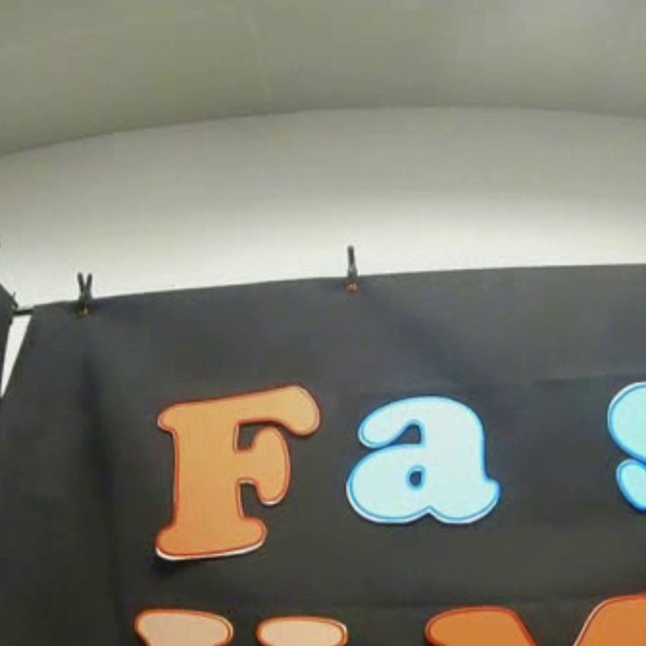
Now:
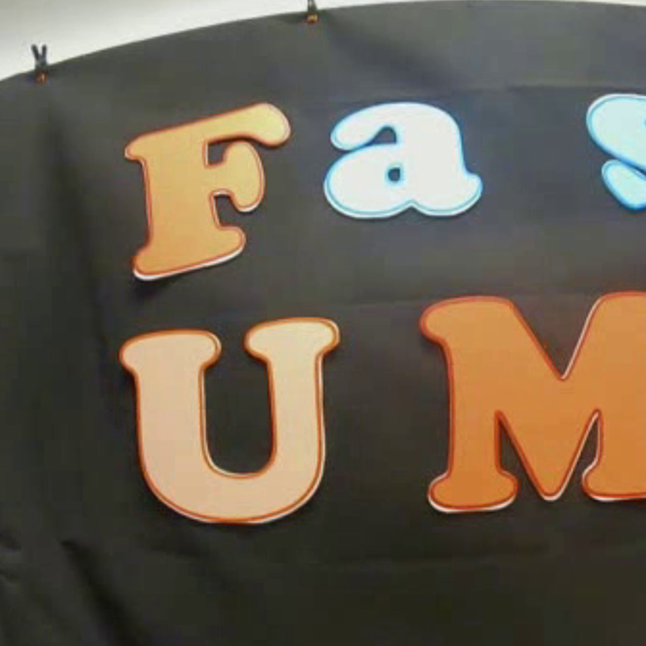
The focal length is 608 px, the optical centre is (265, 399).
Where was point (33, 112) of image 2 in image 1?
[72, 350]
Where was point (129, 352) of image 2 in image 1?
[144, 622]
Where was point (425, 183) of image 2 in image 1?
[444, 489]
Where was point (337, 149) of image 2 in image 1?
[363, 446]
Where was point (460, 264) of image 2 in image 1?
[469, 572]
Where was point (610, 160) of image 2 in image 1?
[626, 459]
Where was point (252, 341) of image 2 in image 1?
[264, 632]
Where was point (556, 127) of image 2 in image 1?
[577, 425]
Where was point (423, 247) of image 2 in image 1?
[436, 553]
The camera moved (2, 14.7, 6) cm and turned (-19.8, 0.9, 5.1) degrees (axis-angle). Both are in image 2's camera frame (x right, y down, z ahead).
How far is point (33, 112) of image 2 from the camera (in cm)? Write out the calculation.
Same point in image 1: (72, 350)
Lens distortion: too large to triangulate
Depth by eye ≈ 88.3 cm
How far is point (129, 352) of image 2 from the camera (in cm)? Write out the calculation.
Same point in image 1: (144, 622)
Lens distortion: too large to triangulate
Depth by eye ≈ 77.4 cm
